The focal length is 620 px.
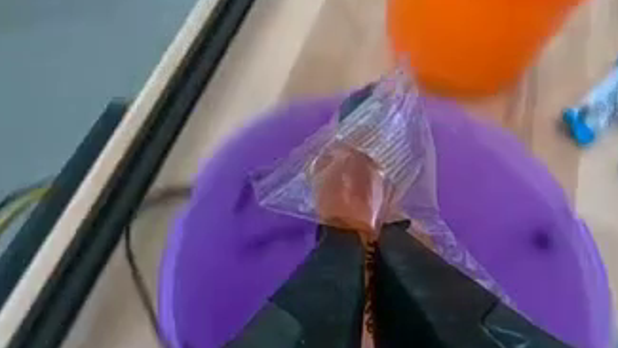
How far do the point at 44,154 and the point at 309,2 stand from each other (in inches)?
42.18

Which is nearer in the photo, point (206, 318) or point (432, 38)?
point (206, 318)

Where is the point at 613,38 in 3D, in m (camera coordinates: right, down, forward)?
(0.255, -0.113, 0.508)

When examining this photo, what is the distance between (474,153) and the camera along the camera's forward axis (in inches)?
11.40

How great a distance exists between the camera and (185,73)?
44.0 centimetres

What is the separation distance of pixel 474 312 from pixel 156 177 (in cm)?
35.5

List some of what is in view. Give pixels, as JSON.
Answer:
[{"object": "clear-wrapped candy", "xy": [350, 174]}]

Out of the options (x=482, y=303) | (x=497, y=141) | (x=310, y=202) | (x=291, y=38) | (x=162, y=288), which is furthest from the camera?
(x=291, y=38)

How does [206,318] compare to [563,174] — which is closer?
[206,318]

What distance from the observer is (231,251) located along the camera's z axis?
0.31 metres

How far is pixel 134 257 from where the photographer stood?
377mm

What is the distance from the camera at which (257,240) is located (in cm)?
33.1

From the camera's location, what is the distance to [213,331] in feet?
0.97

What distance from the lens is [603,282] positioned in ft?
0.79

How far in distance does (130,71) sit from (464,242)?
1347 millimetres

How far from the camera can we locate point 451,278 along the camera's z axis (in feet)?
0.27

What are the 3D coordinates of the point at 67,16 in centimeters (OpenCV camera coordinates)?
(-64.5, -42.1, 161.8)
